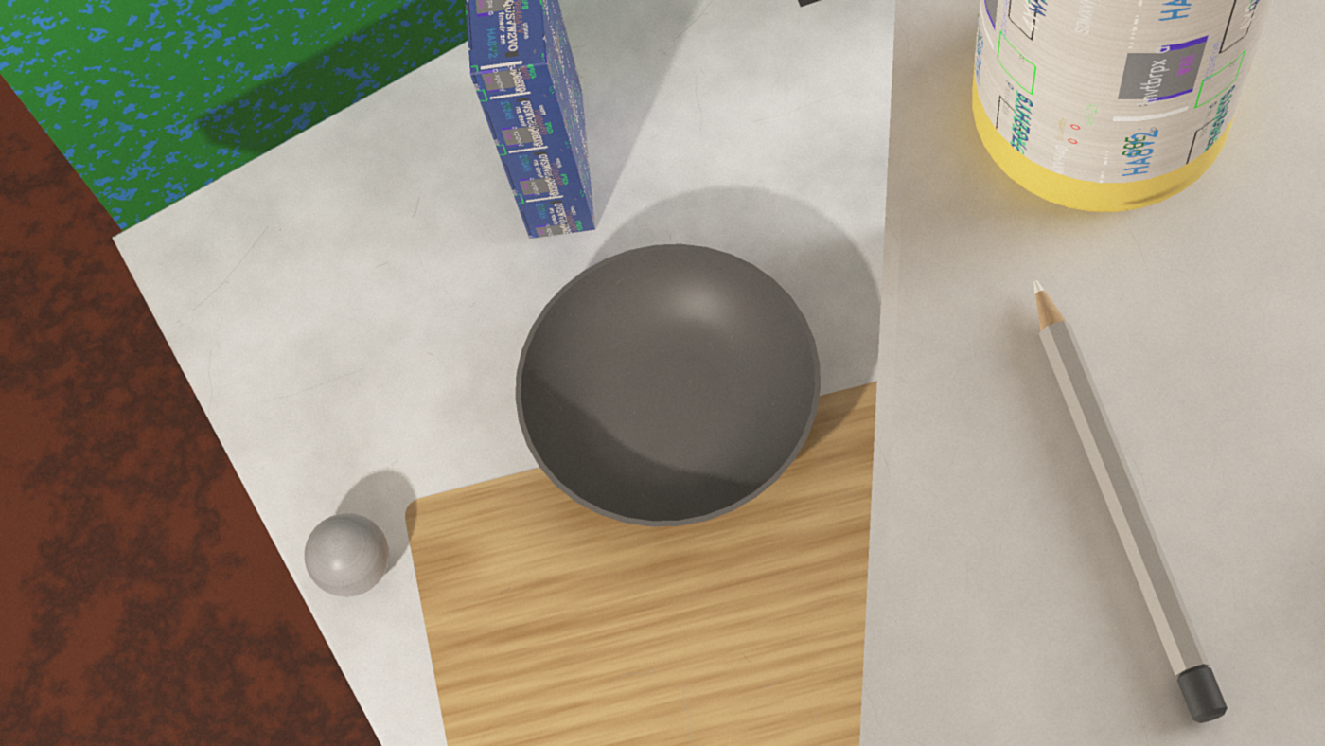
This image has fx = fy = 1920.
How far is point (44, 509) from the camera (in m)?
1.795
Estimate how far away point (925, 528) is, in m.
0.447
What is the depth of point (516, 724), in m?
0.974
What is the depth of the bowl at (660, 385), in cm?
100.4
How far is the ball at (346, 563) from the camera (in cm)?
98.3
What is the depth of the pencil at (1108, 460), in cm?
45.4
